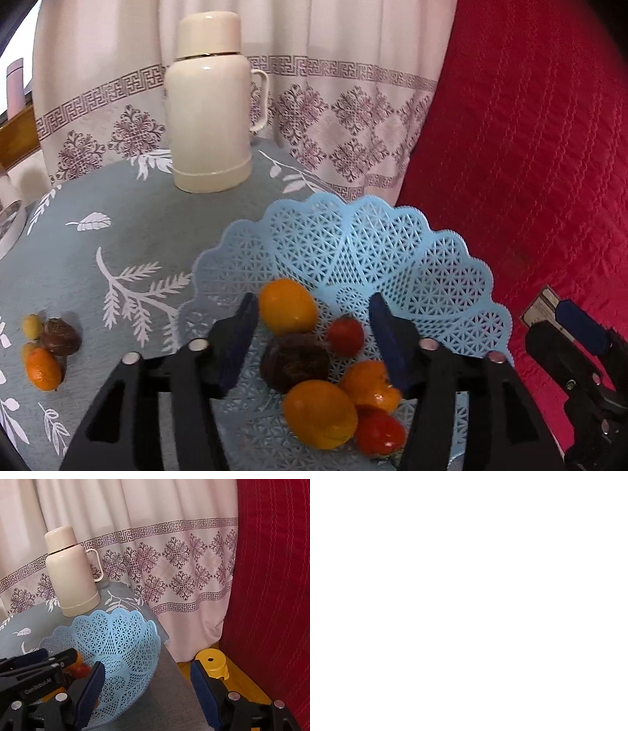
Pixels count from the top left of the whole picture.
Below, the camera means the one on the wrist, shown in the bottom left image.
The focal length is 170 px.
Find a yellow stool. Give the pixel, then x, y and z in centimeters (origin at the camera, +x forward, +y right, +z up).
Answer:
(211, 663), at (90.3, 34.0, -33.7)

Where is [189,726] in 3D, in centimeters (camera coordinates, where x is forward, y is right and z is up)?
(13.5, 3.7, -12.4)

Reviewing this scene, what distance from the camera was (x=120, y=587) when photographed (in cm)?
56.1

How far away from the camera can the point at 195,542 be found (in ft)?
2.518

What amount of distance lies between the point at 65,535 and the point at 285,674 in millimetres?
1072

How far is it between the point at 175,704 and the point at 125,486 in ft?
2.446

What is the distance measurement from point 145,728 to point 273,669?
88.0 centimetres

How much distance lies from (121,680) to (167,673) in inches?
2.50

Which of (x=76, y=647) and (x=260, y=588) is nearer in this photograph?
(x=76, y=647)

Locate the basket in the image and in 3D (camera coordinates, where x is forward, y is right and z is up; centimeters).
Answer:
(122,642), at (26.2, -5.3, -6.1)

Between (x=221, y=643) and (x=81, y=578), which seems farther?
(x=221, y=643)

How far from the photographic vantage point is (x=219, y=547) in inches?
31.03

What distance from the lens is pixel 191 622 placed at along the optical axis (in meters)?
0.899

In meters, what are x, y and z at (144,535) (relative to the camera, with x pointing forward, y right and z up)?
(0.695, -0.043, 0.313)

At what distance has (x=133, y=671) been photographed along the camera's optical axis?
0.216 meters

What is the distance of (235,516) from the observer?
0.798m

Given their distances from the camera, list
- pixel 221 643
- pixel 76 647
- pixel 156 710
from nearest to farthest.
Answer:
pixel 156 710, pixel 76 647, pixel 221 643

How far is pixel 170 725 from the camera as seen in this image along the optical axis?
138mm

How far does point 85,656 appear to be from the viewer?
260 millimetres
